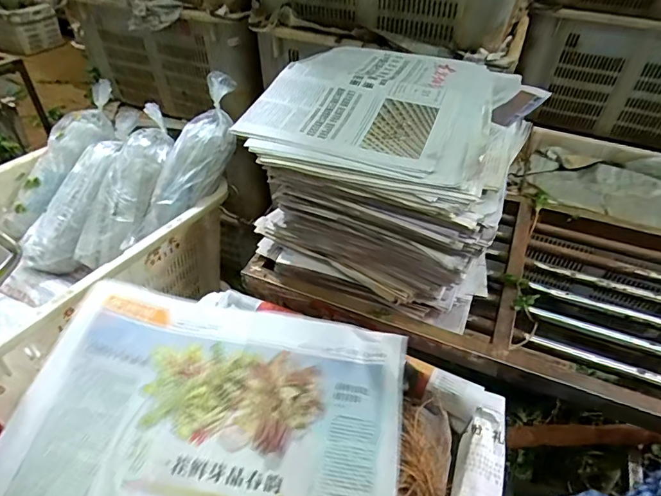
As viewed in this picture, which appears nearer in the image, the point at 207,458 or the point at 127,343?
the point at 207,458

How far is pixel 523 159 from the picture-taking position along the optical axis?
1.31m

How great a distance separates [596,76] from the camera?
1.38m

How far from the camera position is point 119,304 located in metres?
0.52

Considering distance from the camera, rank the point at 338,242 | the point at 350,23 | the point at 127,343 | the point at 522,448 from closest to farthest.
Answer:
the point at 127,343 → the point at 338,242 → the point at 350,23 → the point at 522,448

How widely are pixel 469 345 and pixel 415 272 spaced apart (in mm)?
136

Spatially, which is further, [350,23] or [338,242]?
[350,23]

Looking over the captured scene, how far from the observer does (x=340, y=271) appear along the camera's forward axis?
670mm

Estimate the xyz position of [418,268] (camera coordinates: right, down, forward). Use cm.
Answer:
(12.4, 2.8, 61.0)

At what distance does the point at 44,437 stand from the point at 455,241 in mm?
483

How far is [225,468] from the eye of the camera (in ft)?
1.44

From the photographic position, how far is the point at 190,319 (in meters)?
0.54

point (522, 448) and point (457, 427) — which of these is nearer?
point (457, 427)

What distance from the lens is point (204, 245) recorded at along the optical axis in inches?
41.11

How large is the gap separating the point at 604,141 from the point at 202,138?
1.25 m

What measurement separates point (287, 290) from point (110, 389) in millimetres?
306

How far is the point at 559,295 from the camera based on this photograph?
2.412 feet

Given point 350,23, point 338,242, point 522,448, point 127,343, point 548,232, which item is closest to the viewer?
point 127,343

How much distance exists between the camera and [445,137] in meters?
0.55

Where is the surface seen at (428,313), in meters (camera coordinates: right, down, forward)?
(0.148, 0.100, 0.658)

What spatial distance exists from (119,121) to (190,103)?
15.72 inches

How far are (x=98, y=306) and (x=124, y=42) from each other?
112.0 cm

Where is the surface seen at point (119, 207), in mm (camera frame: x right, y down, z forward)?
(-463, -88, 953)
